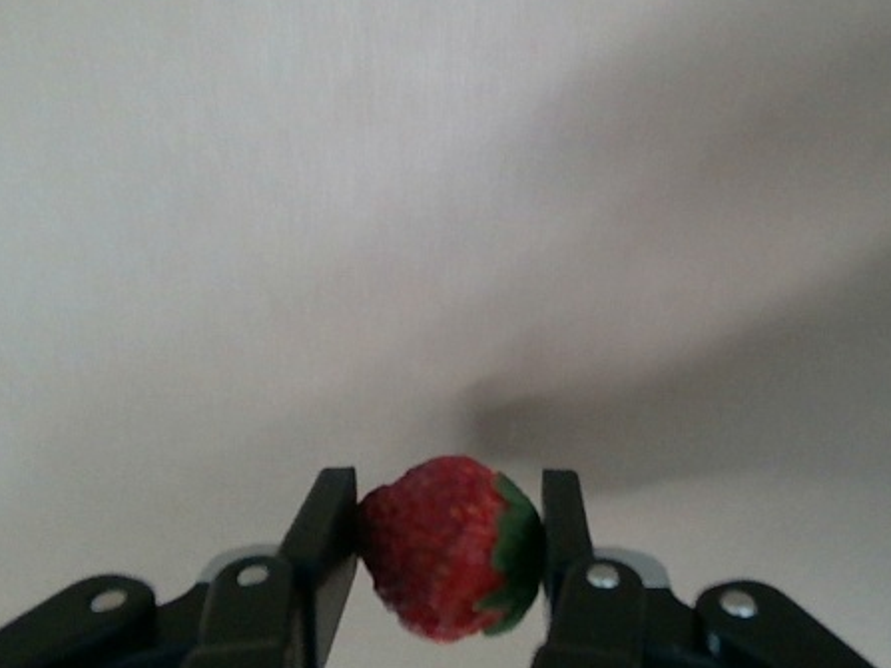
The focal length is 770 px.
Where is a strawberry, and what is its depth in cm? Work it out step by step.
Pixel: (451, 533)
Opposite edges: (415, 469), (497, 634)
Size in the image = sqrt((497 - 415)^2 + (634 - 469)^2) = 184 px
True size ≈ 3.2 cm
Depth = focal length * true size / size in the image = 770 * 3.2 / 184 = 13.4 cm
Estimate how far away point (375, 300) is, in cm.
19.0
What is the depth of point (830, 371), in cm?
16.9
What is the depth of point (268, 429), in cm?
20.6
